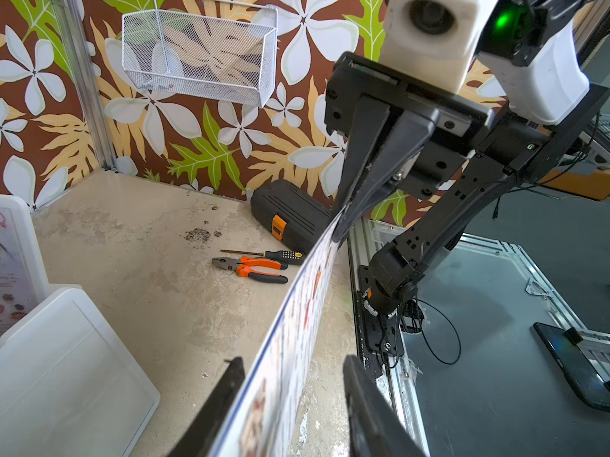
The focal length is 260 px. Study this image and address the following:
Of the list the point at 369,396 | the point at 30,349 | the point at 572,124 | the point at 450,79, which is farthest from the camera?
the point at 572,124

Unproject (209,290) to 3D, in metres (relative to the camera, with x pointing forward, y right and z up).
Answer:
(0.499, -0.188, -0.114)

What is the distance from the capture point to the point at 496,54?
0.219 meters

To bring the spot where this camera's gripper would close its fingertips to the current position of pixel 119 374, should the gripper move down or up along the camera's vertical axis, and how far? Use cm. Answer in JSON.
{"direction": "down", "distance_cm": 10.6}

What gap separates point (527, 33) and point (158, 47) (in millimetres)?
658

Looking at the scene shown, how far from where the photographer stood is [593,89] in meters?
0.333

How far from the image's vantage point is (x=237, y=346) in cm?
43.5

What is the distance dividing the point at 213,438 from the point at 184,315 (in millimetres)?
450

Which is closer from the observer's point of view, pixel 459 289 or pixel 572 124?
pixel 572 124

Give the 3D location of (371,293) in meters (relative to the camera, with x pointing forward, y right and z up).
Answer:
(0.531, 0.136, -0.125)

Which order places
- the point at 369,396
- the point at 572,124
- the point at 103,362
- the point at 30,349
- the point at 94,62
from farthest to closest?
1. the point at 94,62
2. the point at 572,124
3. the point at 103,362
4. the point at 30,349
5. the point at 369,396

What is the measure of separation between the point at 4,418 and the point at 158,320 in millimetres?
248

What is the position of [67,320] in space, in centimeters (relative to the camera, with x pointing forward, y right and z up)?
(22.4, -21.4, -7.8)

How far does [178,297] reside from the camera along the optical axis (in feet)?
1.551

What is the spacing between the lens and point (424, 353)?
51.0 cm

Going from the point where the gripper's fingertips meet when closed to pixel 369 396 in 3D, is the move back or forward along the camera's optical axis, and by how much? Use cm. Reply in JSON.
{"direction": "back", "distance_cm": 2.1}

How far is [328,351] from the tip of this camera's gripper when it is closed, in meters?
0.407

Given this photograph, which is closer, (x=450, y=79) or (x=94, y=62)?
(x=450, y=79)

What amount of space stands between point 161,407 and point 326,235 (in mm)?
377

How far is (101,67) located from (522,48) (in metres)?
0.818

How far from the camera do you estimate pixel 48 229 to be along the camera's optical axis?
0.513 metres

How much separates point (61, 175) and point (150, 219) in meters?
0.260

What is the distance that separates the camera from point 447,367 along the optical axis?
49.7 centimetres

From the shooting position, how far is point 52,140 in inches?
22.58

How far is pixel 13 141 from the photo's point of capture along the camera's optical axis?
49.3 centimetres

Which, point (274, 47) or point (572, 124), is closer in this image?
point (572, 124)

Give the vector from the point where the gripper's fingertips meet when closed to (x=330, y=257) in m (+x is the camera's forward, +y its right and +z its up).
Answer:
(0.065, 0.019, 0.033)
